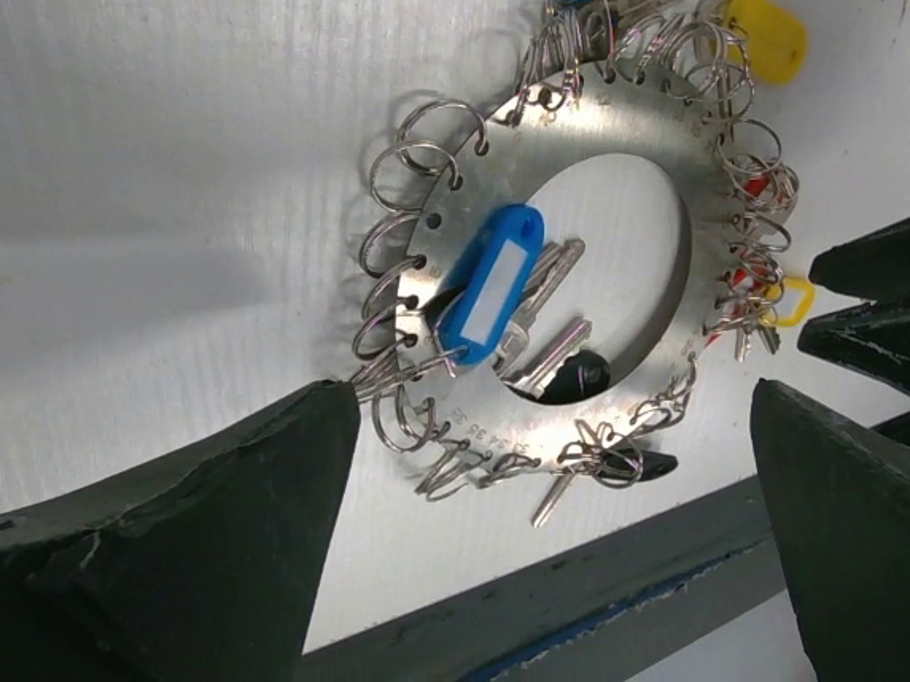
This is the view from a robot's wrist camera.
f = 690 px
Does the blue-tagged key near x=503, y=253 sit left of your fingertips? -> yes
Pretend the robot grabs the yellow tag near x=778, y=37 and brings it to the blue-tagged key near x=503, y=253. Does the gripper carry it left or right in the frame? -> left
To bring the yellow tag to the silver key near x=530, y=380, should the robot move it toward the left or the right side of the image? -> left
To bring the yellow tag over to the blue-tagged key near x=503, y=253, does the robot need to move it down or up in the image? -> down
